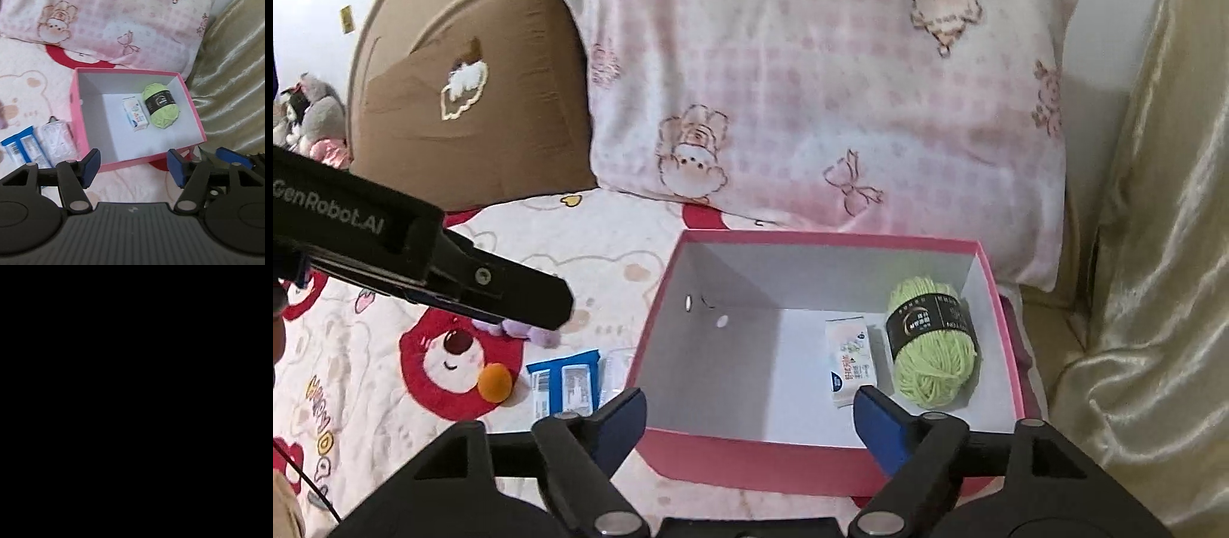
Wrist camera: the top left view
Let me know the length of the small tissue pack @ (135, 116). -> 9.3 centimeters
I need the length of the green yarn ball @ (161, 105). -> 12.2 centimeters
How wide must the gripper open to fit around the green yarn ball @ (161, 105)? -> 7.5 centimeters
